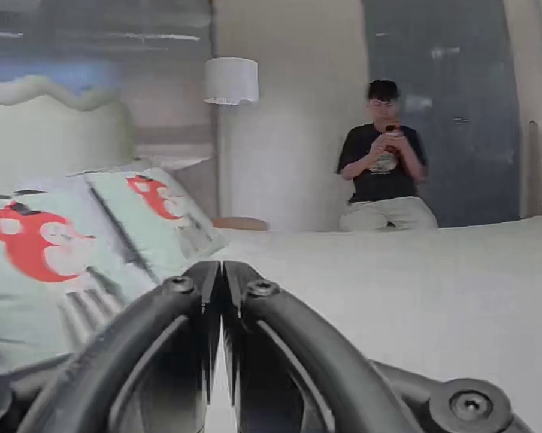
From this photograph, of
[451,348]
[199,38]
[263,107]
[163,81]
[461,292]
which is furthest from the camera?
[263,107]

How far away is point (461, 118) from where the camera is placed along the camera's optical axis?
2668 millimetres

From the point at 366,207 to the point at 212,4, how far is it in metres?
2.453

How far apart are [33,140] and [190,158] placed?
1.517m

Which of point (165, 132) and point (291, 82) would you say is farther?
point (291, 82)

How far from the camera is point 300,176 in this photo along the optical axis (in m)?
2.986

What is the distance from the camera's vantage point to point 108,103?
1.381m

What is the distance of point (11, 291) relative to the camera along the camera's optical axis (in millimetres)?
490

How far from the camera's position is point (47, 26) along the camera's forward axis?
0.965m

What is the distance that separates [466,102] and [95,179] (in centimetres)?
295.0

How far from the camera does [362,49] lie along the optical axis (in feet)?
8.671

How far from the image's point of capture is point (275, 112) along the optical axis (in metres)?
2.895

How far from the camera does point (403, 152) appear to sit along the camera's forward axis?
69.59 inches

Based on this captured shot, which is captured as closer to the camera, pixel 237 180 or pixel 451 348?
pixel 451 348

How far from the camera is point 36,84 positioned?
0.953 m

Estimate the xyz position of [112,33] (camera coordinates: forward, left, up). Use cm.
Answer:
(139.1, 78.9, 88.6)

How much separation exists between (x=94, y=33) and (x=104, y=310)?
50.98 inches

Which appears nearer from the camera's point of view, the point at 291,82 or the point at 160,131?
the point at 160,131

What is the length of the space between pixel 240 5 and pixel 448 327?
3.073 metres

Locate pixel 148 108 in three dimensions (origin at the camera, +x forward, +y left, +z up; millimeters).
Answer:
(1804, 709, 605)

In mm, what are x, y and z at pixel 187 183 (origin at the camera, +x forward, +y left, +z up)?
(2400, 600, 228)

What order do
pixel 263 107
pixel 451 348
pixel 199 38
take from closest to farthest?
pixel 451 348 → pixel 199 38 → pixel 263 107

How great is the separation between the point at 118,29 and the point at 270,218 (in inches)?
81.74
